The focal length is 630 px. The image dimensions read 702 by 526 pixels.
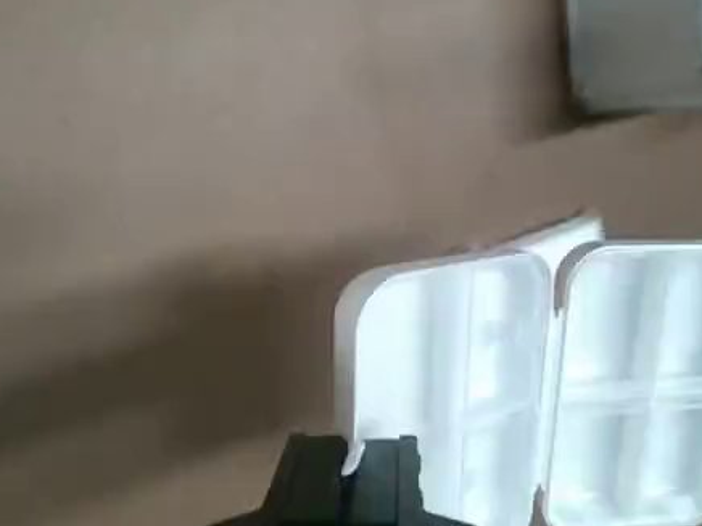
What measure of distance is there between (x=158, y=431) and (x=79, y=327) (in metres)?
0.074

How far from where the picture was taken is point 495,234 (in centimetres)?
42.2

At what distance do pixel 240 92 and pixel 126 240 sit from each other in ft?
0.321

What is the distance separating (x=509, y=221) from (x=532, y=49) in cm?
11.5

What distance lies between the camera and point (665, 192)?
484mm

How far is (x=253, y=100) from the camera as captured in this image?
34.1 centimetres

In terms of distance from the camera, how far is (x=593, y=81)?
396 millimetres

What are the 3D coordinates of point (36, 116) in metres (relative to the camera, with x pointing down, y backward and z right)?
(-0.069, -0.302, -0.147)

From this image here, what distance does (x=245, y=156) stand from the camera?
34.5cm

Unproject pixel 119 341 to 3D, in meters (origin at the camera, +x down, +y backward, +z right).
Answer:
(0.042, -0.336, -0.122)

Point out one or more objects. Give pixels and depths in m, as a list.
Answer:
- counter (111,123): 0.315 m

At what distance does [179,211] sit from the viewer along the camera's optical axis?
1.101ft

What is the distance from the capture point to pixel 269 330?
1.212 feet

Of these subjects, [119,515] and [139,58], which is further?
[119,515]

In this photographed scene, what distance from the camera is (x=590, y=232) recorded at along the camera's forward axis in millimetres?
430

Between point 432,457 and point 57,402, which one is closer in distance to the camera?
point 432,457

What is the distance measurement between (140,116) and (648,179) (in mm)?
370

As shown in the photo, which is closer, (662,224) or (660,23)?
(660,23)
